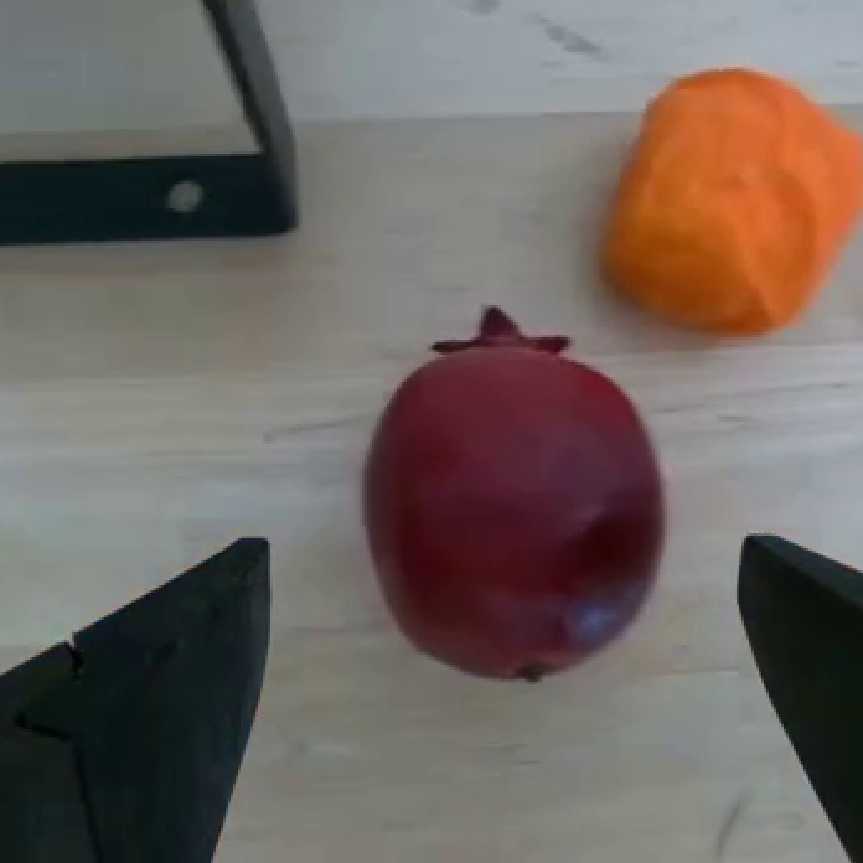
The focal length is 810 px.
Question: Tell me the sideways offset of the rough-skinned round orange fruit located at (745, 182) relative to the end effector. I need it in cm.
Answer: 3.8cm to the right

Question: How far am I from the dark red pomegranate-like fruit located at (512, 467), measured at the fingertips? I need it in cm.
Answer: Roughly 1.5cm

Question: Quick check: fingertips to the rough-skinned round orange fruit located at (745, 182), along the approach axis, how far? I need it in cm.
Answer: Roughly 3.2cm

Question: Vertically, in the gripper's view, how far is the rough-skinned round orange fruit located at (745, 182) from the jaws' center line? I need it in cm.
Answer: 4.8cm up

